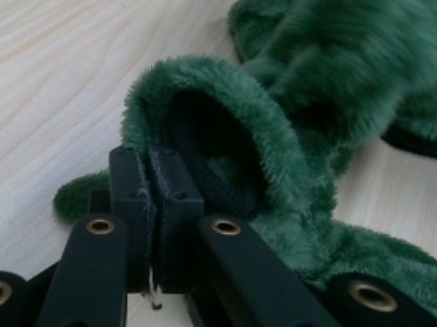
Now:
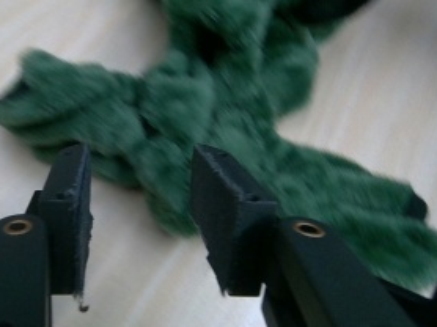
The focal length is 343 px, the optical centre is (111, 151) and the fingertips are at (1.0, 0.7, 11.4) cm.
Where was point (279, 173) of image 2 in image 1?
[333, 260]
